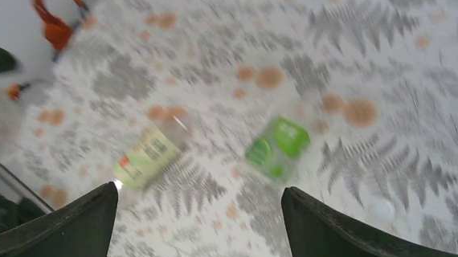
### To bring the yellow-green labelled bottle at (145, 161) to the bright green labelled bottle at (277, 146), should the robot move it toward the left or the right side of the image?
right

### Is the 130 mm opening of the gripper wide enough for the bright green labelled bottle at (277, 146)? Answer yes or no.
yes

